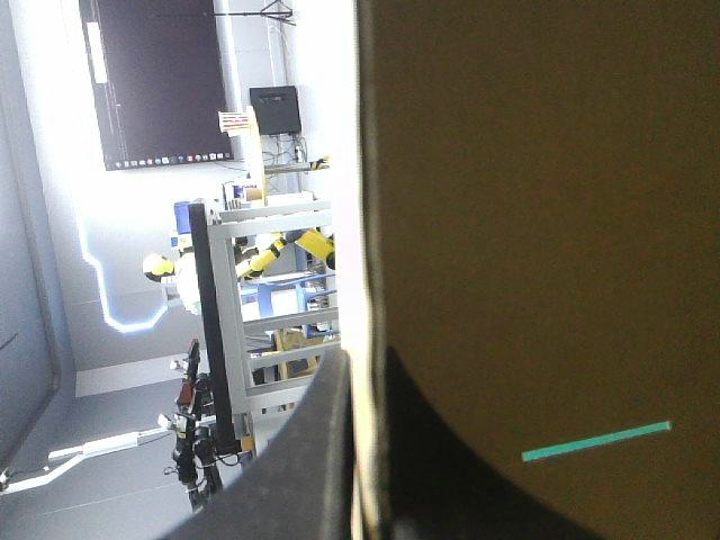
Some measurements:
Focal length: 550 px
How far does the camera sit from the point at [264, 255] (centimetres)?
roughly 363.1 centimetres
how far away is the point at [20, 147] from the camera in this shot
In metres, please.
roughly 5.134 metres
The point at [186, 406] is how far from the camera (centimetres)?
roughly 189.1 centimetres
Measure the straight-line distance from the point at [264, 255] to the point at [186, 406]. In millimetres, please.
roughly 1802 millimetres
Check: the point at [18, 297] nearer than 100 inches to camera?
no
